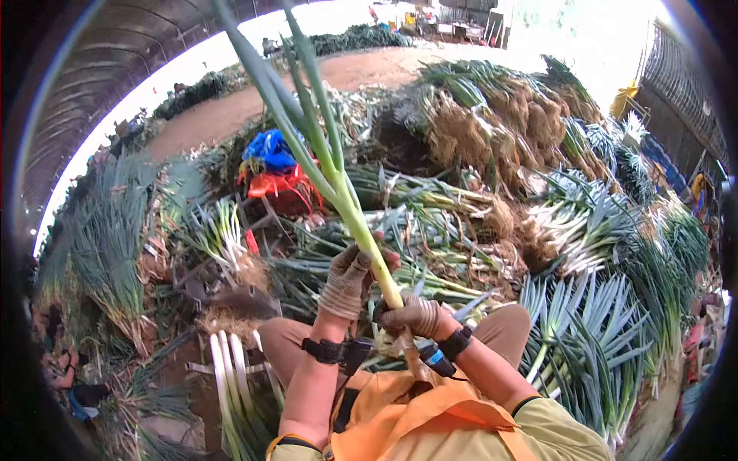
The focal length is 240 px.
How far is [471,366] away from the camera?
34.0 centimetres

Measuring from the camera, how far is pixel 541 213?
3.733ft

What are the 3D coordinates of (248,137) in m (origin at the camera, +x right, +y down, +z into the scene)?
(-0.963, -0.751, 1.472)

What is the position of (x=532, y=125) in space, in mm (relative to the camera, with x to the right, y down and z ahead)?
(1201, -868, 1397)

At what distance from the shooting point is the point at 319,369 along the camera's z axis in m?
0.304

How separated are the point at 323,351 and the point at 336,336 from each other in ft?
0.103

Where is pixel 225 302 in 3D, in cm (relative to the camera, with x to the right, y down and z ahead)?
(-57.8, 24.8, 74.5)

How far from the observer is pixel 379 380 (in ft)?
1.537

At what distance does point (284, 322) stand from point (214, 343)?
382mm

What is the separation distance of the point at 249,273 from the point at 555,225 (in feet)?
5.006

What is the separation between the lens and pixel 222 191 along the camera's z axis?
144.9cm

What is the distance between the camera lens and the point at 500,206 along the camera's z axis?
1057mm

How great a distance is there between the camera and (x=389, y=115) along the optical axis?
6.461ft

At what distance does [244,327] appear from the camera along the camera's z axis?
2.479ft

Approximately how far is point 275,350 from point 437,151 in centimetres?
136.9

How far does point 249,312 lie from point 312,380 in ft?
2.216

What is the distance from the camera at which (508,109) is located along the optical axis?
135.7 centimetres
